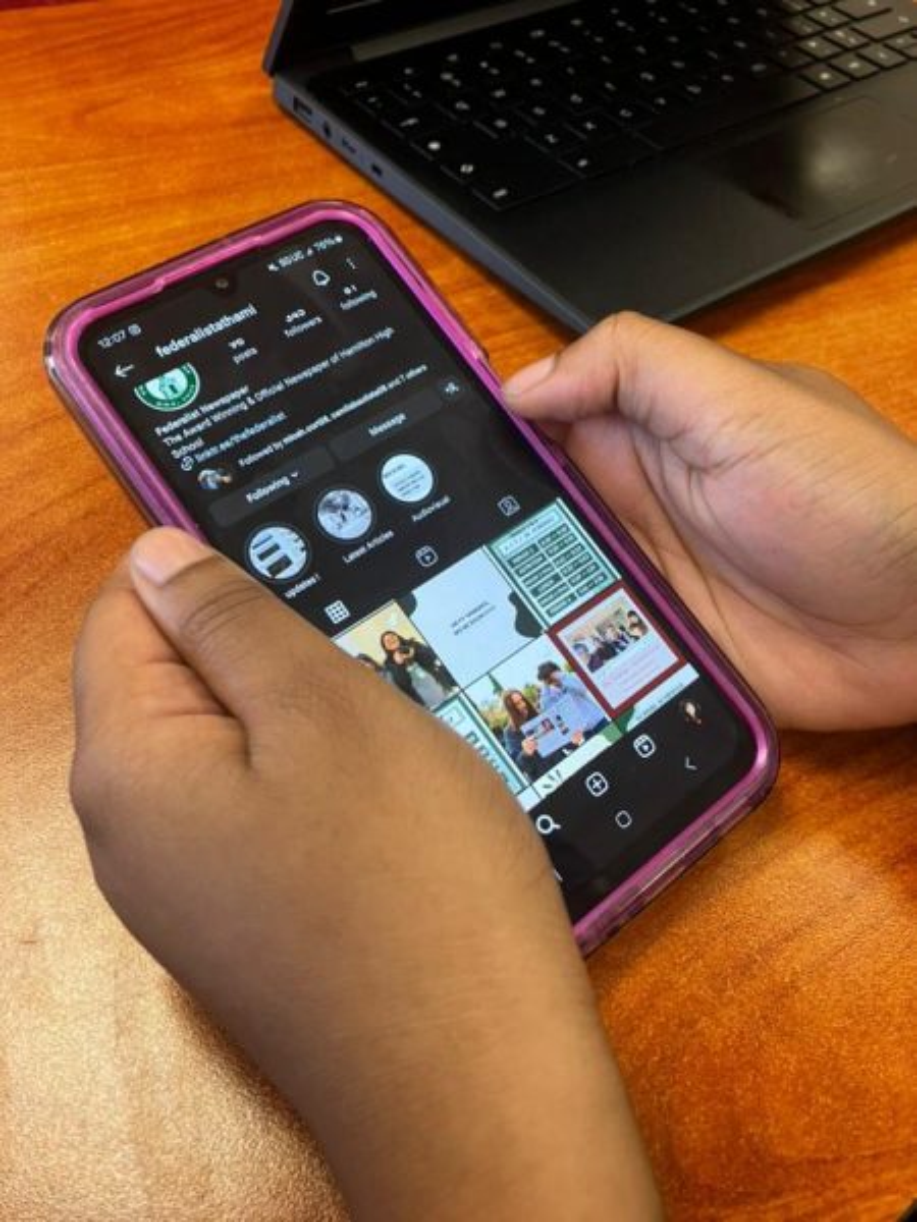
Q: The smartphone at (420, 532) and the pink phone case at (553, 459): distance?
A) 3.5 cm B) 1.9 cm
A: A
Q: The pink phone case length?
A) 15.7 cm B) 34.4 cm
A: A
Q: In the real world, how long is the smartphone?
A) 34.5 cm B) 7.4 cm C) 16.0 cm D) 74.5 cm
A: C
